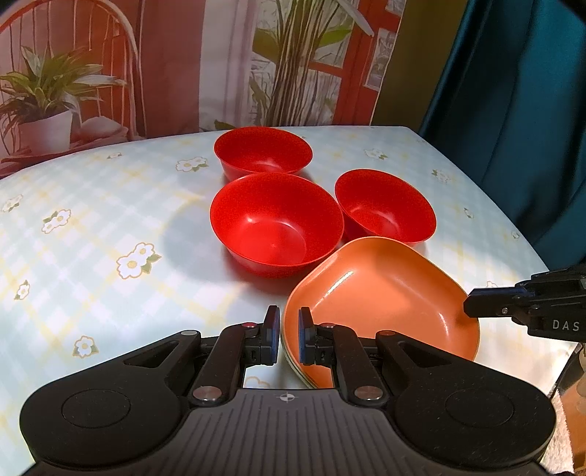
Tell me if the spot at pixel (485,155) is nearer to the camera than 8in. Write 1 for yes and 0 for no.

0

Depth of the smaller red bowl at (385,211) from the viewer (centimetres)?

Roughly 32.8cm from the viewpoint.

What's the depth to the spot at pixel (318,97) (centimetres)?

I'd estimate 51.4cm.

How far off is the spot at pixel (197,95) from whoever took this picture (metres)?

The depth is 0.451m.

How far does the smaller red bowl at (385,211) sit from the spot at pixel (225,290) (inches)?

It's about 8.5in.

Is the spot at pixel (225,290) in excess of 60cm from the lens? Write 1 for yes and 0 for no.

0

